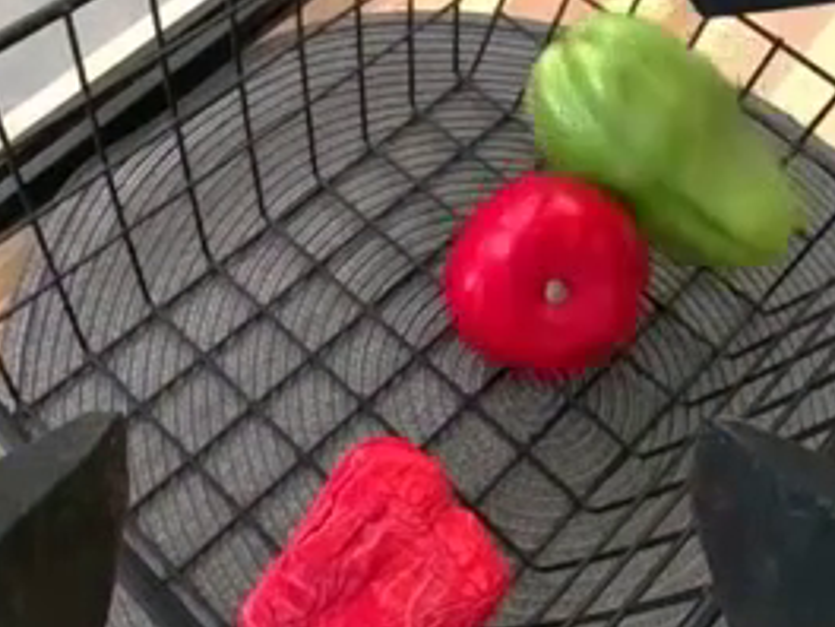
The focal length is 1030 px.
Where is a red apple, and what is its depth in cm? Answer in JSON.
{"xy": [548, 277], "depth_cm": 33.0}
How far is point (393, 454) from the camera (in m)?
0.287
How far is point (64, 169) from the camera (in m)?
0.388
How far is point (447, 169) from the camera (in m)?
0.413
